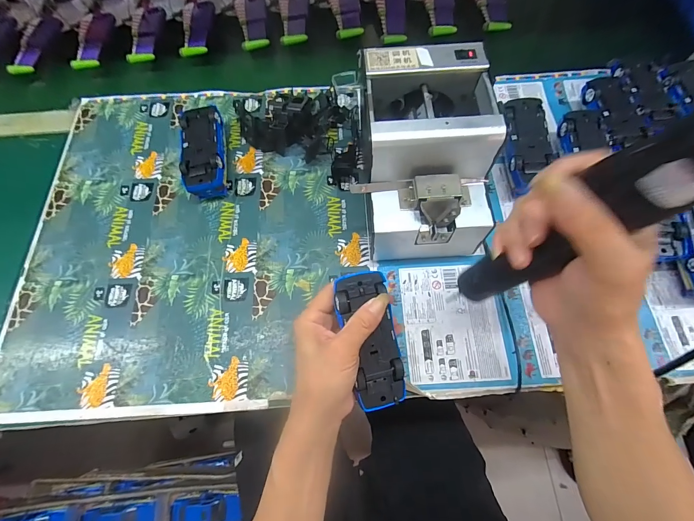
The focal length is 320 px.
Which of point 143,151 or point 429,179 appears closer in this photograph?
point 429,179

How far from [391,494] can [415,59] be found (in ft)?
1.808

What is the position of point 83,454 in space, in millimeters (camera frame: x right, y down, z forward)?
(-872, 643, 1095)

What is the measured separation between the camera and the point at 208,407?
34.9 cm

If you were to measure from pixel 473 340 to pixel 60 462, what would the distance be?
1.410 metres

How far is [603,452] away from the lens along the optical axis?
247 millimetres

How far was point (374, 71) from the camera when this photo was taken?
12.46 inches

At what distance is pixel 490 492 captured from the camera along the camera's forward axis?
0.446 meters

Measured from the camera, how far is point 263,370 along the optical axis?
359 mm

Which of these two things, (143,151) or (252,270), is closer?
(252,270)

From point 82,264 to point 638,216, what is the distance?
0.543 metres

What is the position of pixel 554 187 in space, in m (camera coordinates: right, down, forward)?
(0.111, -0.039, 0.169)

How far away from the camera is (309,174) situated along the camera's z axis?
45.2 cm

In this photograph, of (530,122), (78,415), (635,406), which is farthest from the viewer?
(530,122)

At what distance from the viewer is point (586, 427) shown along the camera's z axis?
25.1 cm

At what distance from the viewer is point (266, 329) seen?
1.227ft

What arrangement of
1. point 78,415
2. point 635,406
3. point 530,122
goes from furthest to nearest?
1. point 530,122
2. point 78,415
3. point 635,406

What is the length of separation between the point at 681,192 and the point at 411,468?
473 mm

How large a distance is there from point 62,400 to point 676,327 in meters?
0.678

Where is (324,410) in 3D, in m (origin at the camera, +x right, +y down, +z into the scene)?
(-0.019, 0.126, 0.272)

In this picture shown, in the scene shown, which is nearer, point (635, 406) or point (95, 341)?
point (635, 406)

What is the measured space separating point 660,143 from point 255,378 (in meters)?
0.373

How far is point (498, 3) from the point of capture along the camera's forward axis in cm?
54.4
